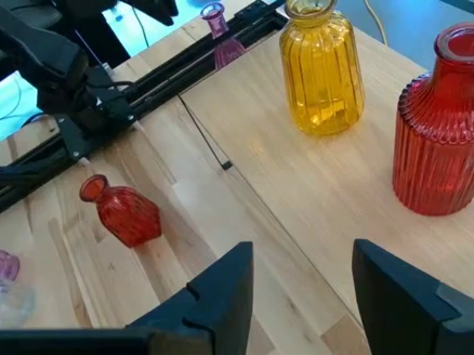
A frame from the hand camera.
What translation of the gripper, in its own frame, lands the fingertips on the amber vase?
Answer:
Should be 2.8 centimetres to the right, 5.1 centimetres up and 18.2 centimetres forward.
